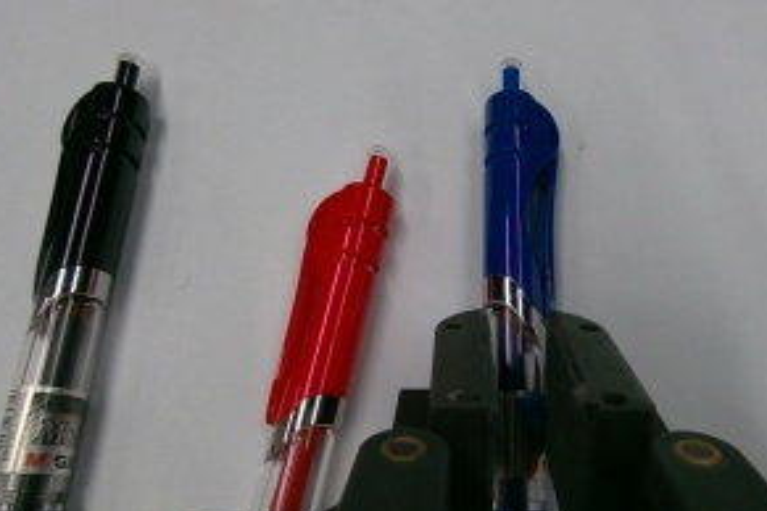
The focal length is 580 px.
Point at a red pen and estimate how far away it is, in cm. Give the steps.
Position in the image: (349, 230)
Edges: (286, 337), (355, 353)
Span in pixels = sqrt((355 - 286)^2 + (353 - 337)^2) = 71 px
Real span: about 1.4 cm
Depth = focal length * real span / span in pixels = 580 * 1.4 / 71 = 11.4 cm
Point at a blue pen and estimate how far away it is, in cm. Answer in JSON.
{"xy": [523, 133], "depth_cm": 10.1}
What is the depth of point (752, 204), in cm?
12.6
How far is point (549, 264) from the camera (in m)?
0.097
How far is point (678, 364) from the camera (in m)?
0.115
